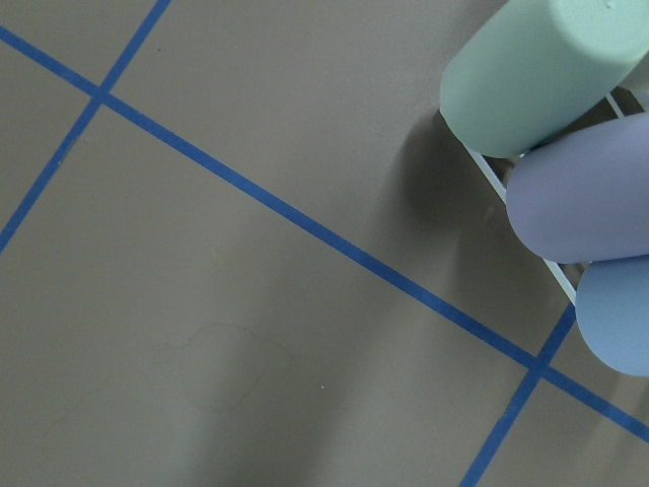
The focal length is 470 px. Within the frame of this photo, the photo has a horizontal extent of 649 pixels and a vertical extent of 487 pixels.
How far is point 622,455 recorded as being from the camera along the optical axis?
1.081 feet

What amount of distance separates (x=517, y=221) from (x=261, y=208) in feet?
0.605

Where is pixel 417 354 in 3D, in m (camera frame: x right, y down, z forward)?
(0.068, 0.083, 0.345)

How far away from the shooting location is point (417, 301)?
1.144ft

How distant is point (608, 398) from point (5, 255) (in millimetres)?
471

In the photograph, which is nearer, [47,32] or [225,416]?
[225,416]

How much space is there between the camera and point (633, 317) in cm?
23.7

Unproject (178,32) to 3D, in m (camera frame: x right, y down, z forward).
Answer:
(-0.118, -0.169, 0.379)

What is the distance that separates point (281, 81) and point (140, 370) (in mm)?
250

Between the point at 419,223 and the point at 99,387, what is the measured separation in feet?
0.900

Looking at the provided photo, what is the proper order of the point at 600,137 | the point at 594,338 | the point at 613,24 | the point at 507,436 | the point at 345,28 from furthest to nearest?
the point at 345,28 > the point at 507,436 > the point at 594,338 > the point at 600,137 > the point at 613,24

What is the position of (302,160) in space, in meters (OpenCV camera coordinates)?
(-0.017, -0.063, 0.363)

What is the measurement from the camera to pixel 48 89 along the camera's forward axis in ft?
1.254

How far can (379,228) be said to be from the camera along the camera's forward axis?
0.355 meters

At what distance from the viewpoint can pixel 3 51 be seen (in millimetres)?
388

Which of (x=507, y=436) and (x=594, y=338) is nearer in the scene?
(x=594, y=338)

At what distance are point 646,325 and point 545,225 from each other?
0.228 ft

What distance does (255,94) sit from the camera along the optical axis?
0.370m

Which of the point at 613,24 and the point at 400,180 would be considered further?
the point at 400,180

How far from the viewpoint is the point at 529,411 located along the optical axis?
1.104 feet

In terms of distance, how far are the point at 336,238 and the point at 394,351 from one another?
0.095m

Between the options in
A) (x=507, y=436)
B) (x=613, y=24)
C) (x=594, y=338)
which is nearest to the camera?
(x=613, y=24)

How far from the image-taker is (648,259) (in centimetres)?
24.0
